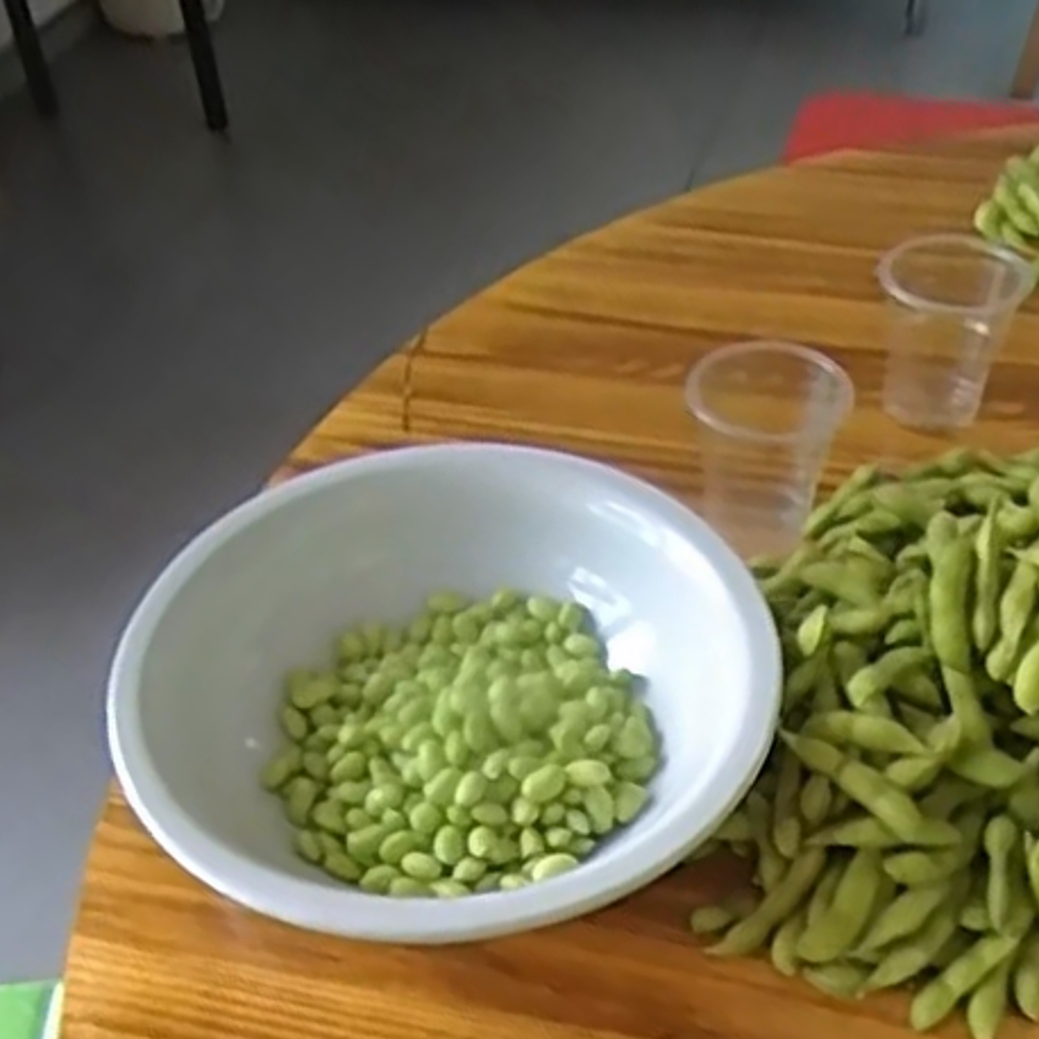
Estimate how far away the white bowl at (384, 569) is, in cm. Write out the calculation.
Opposite edges: (107, 692), (781, 692)
Real size: about 23.6 cm
Size in pixels = 781 - 107 = 674 px
Focal length: about 1360 px
Distance = focal length * real size / size in pixels = 1360 * 23.6 / 674 = 47.6 cm
